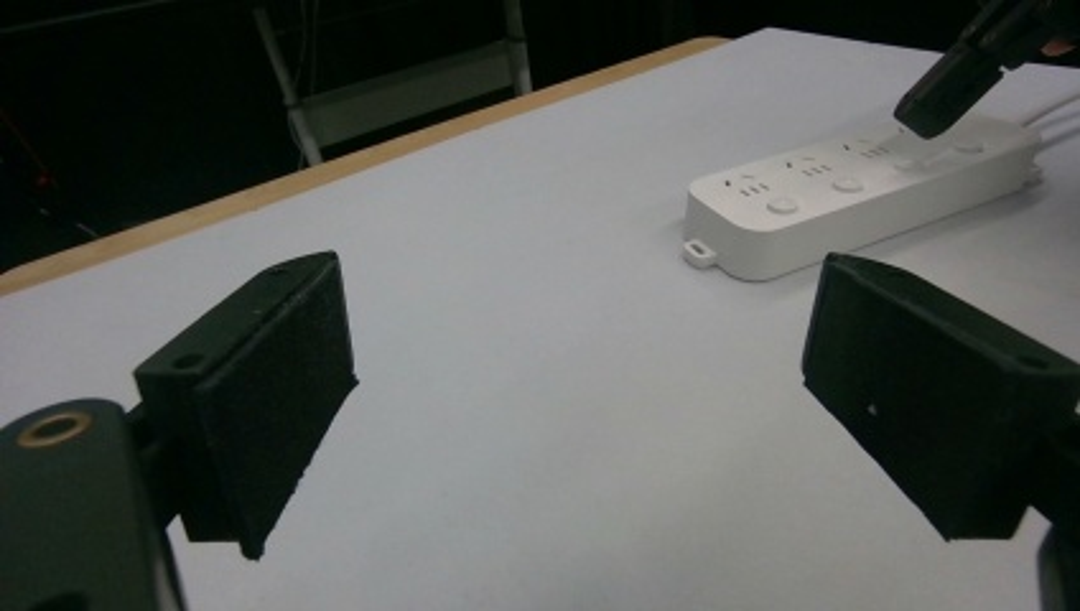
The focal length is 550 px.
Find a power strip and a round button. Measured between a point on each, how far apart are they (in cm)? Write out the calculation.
Power strip: pixel (818, 199), depth ≈ 28.4 cm
Round button: pixel (780, 207), depth ≈ 27.8 cm
Gap across the image ≈ 2.3 cm
Depth gap = 28.4 - 27.8 = 0.6 cm
Total distance = sqrt(gap across the image^2 + depth gap^2) = sqrt(2.3^2 + 0.6^2) = 2.4 cm
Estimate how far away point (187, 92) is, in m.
1.451
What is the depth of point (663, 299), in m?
0.284
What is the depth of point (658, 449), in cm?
21.2
